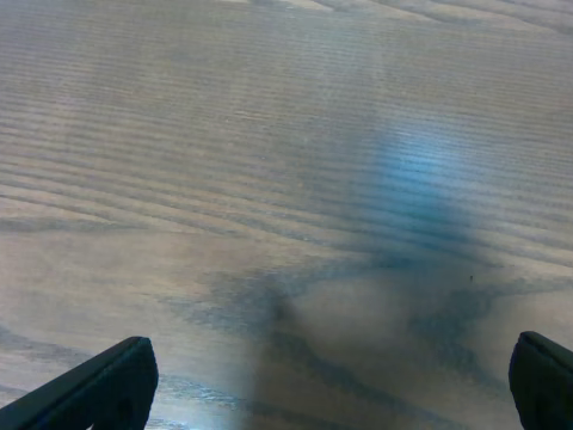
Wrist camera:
Give me the direct distance from point (282, 278) to point (36, 360). I need it in cm.
11.9
Ranking point (36, 360) and point (357, 68) by distance from the camera, which comes out farther?
point (357, 68)
How far back from the lens is point (282, 278) in cm?
19.5
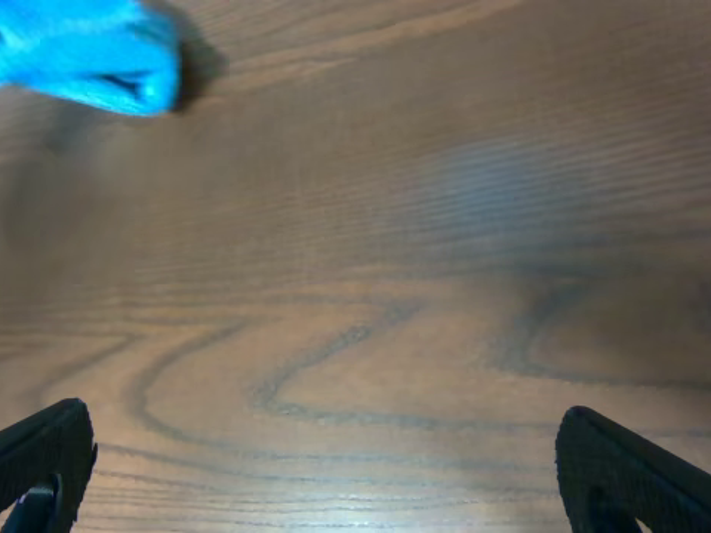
Give me the direct distance from point (643, 458) to point (171, 486). I need it in cm.
27.8
Ranking point (662, 178) and point (643, 458) by distance from the camera, which comes out farther?
point (662, 178)
How far back from the lens is point (177, 424) in cm?
29.3
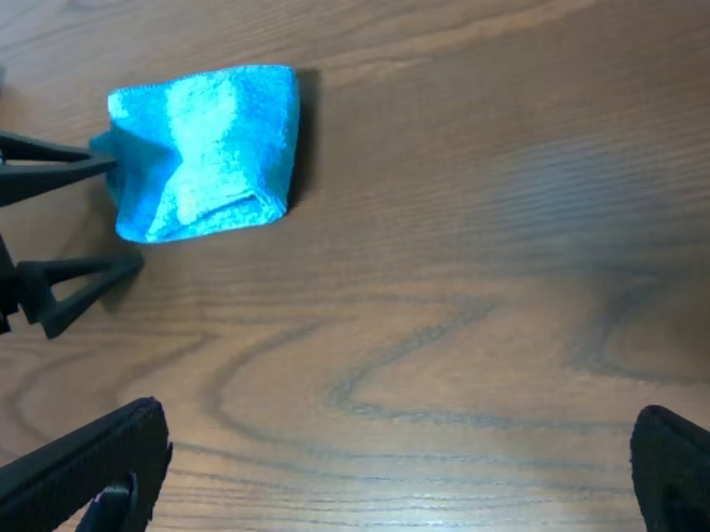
Give me the direct distance from point (27, 254) to point (247, 237). I need it in cm.
25.8
Ranking point (27, 254) and point (361, 243) by distance from the camera, which comes out farther?
point (27, 254)
How far back from the lens is point (139, 133) in cm?
37.0
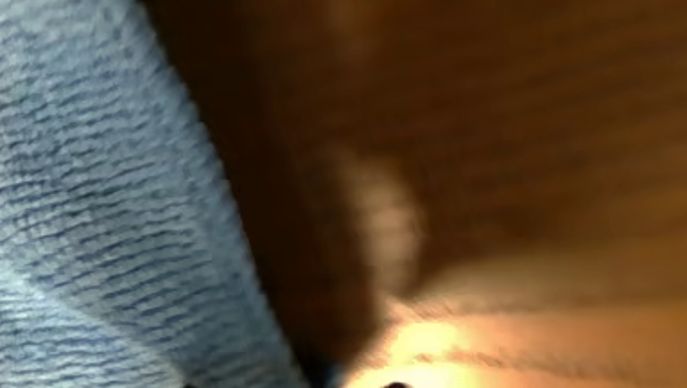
Give me the direct distance from point (29, 372) to point (343, 148). I need it in cm.
8.1
How far back from the lens is point (343, 148) in cm?
10.2
